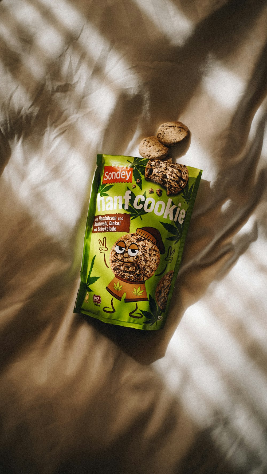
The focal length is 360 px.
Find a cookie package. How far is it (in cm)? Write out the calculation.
Pixel: (135, 239)
Endpoints: (118, 323), (149, 161)
Size in the image = √((149 − 118)² + (323 − 161)²) = 165 px
Physical size ≈ 21.0 cm
Depth = focal length × physical size / size in the image = 360 × 21.0 / 165 = 45.8 cm
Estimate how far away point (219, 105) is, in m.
0.511
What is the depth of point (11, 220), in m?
0.504
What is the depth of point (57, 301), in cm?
50.5
